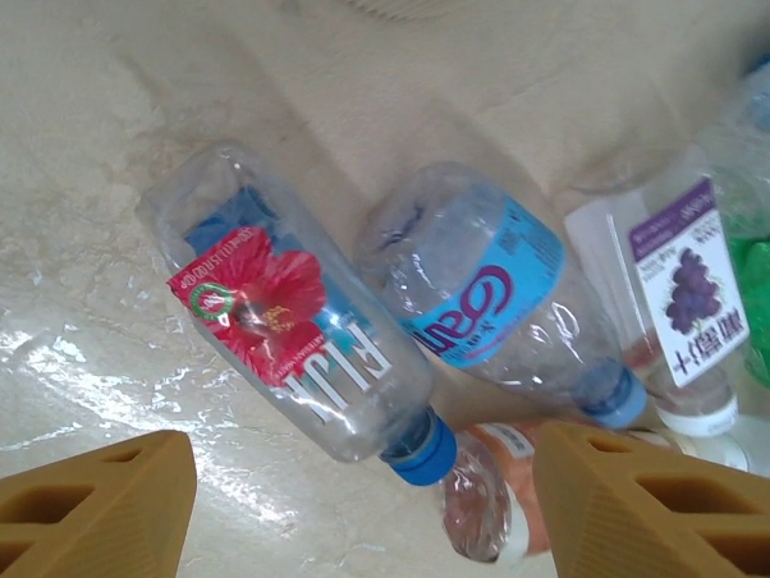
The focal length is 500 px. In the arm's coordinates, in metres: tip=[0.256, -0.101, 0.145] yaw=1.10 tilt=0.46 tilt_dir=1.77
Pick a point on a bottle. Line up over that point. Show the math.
Bottle: pixel (470, 271)
Spot straight below the gripper: (278, 337)
Error right in the picture ≈ 0.072 m
Error up in the picture ≈ 0.017 m
Picture right, in the arm's axes = (cos(yaw), sin(yaw)) = (cos(1.10), sin(1.10)) = (0.454, 0.891)
Picture up, in the arm's axes = (-sin(yaw), cos(yaw)) = (-0.891, 0.454)
Move = error right × picture right + error up × picture up = 0.072 × (0.454, 0.891) + 0.017 × (-0.891, 0.454) = (0.018, 0.072) m
New position = tip + move = (0.256, -0.101) + (0.018, 0.072) = (0.274, -0.029) m
Length of the move = √(0.018² + 0.072²) = 0.074 m
Already lined up (within 0.02 m)? 0.074 ≥ 0.02, so no
